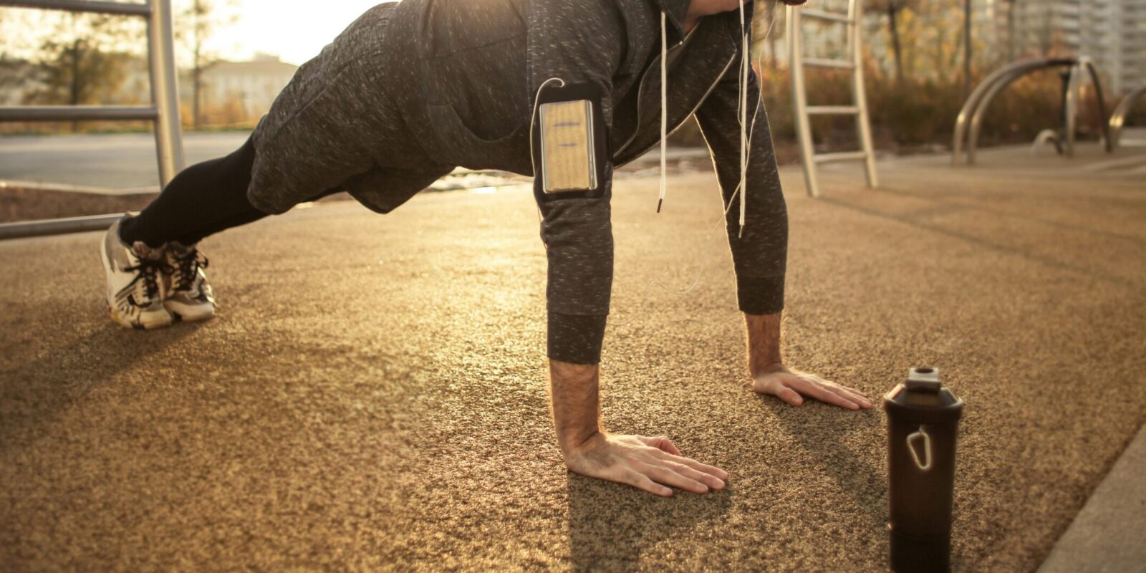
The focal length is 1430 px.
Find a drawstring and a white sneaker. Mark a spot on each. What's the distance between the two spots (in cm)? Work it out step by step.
Drawstring: pixel (664, 110), depth: about 193.3 cm
White sneaker: pixel (135, 282), depth: about 258.7 cm
Difference across the image: about 94.7 cm
Depth difference = 258.7 - 193.3 = 65.4 cm
Distance = sqrt(difference across the image^2 + depth difference^2) = sqrt(94.7^2 + 65.4^2) = 115.1 cm
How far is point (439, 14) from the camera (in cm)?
199.3
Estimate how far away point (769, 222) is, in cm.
221.8
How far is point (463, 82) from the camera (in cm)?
197.1
